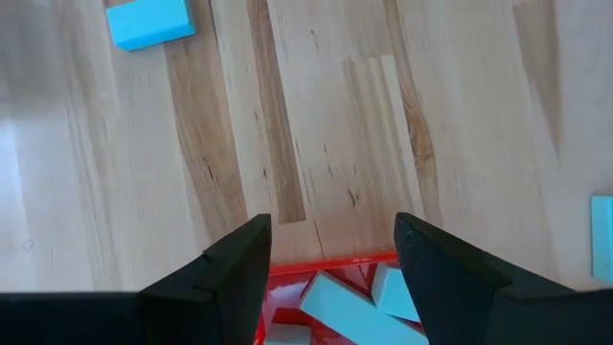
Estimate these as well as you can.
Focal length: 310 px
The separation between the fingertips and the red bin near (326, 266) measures 129 millimeters.
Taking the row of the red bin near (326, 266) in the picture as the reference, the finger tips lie above it.
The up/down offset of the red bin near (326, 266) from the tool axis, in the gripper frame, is 86 millimeters down.
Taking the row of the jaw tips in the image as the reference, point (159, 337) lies below it.
